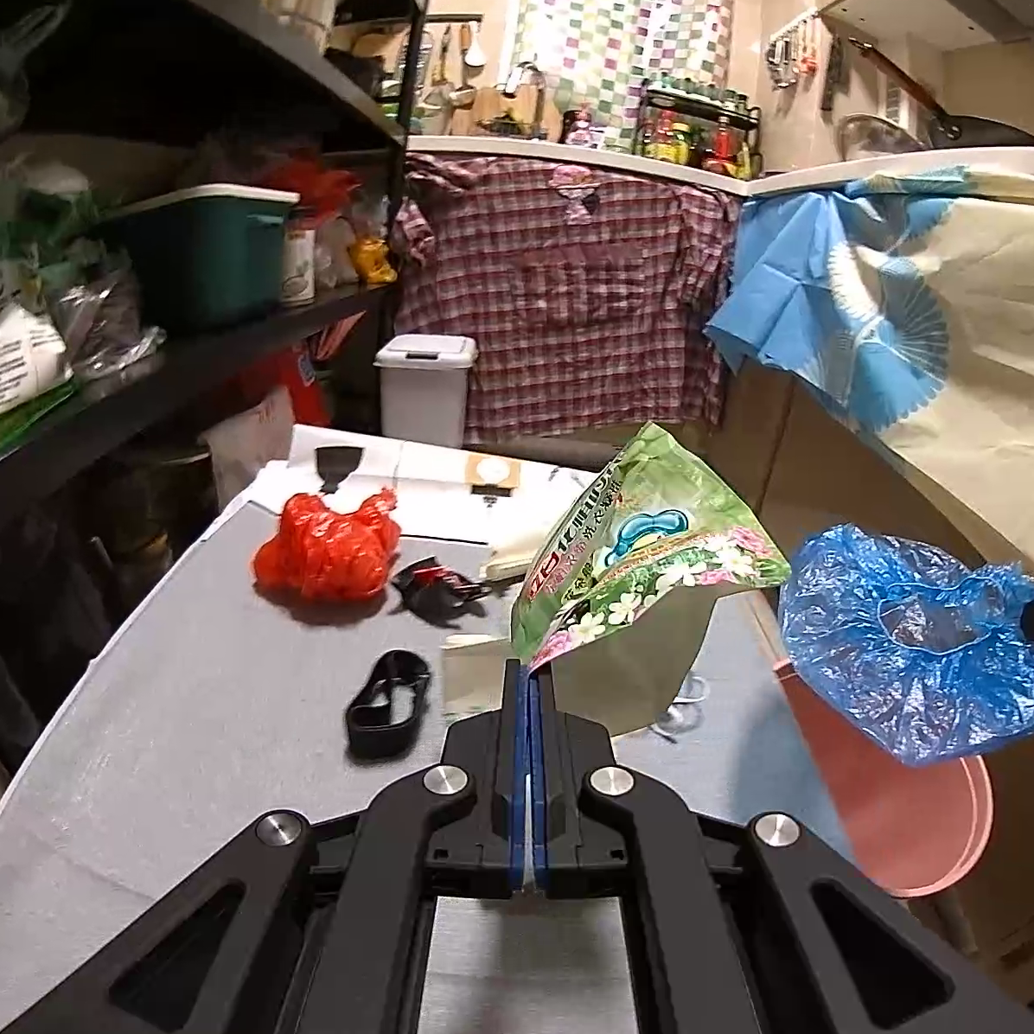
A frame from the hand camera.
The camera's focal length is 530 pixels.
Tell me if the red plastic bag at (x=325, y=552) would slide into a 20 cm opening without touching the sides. yes
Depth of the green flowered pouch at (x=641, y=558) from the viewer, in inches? about 4.7 in
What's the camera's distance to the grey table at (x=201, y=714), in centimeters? about 25.7 cm
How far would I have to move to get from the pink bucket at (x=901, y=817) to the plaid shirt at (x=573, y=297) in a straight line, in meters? about 1.160 m
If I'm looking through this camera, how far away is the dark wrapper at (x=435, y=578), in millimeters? about 372 mm
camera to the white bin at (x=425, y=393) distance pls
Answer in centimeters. about 103.4 cm
